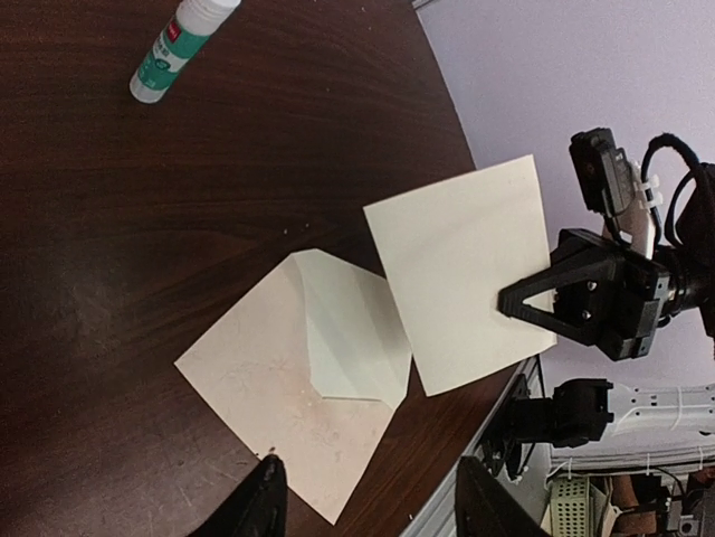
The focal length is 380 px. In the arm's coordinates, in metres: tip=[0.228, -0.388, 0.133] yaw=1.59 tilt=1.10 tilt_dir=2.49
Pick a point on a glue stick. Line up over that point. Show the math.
Glue stick: pixel (197, 19)
Spot straight below the gripper: (182, 434)
Error right in the image ~ -0.069 m (as if seen from straight overhead; perspective puts the point's pixel right of the landing spot)
Error up in the image ~ 0.176 m
Image right, in the arm's axes = (cos(yaw), sin(yaw)) = (cos(1.59), sin(1.59)) = (-0.019, 1.000)
Image up, in the arm's axes = (-sin(yaw), cos(yaw)) = (-1.000, -0.019)
Move = error right * image right + error up * image up = -0.069 * (-0.019, 1.000) + 0.176 * (-1.000, -0.019) = (-0.175, -0.072) m
Goal = tip + move = (0.228, -0.388) + (-0.175, -0.072) = (0.053, -0.460) m
Length of the move = sqrt((-0.175)**2 + (-0.072)**2) = 0.189 m
Lined up already (within 0.02 m)? 0.189 >= 0.02, so no
